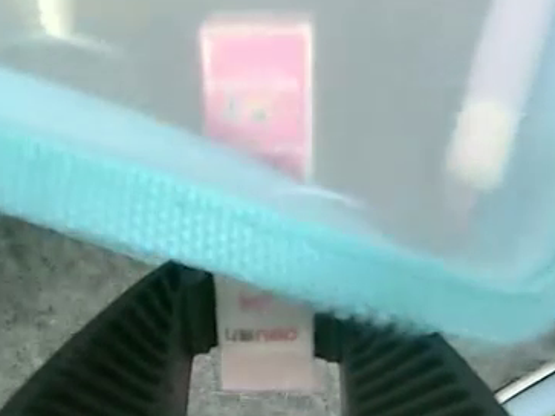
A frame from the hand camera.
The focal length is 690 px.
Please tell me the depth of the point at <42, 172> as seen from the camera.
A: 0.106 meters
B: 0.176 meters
A
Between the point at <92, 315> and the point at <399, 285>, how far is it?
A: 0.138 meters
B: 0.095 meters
A
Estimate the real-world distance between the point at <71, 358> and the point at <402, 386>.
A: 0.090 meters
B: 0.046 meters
B
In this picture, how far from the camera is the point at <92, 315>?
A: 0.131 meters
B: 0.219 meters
B
